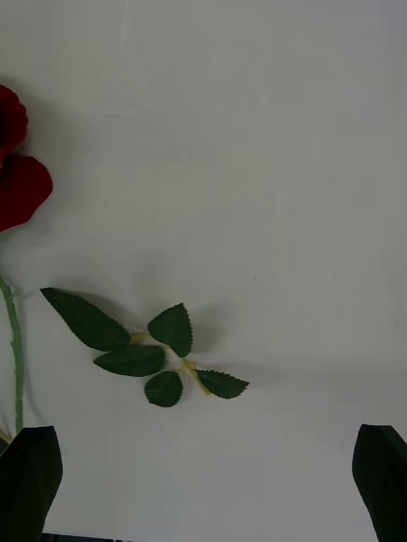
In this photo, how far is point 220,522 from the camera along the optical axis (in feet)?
1.03

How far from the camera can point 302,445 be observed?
0.26m

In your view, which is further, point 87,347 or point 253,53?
point 87,347

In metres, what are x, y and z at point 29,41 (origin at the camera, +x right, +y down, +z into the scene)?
(-0.093, -0.127, 0.181)

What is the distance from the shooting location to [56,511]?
0.36 meters

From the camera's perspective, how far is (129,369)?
0.25 meters

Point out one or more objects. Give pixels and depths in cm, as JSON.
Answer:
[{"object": "rose", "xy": [17, 170], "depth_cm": 19.8}]

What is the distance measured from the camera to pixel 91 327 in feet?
0.77

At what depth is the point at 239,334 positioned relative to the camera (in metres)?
0.23

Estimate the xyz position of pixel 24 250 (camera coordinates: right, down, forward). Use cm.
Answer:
(-12.3, -1.5, 23.4)

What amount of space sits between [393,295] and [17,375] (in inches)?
11.49

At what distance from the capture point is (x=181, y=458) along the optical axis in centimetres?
28.8

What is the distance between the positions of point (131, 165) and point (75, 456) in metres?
0.28

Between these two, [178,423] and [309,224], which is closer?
[309,224]

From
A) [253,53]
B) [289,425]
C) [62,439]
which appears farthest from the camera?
[62,439]

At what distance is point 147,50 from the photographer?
0.565 feet

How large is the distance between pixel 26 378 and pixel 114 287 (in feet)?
0.42

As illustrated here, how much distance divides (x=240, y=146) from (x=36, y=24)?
0.13 meters
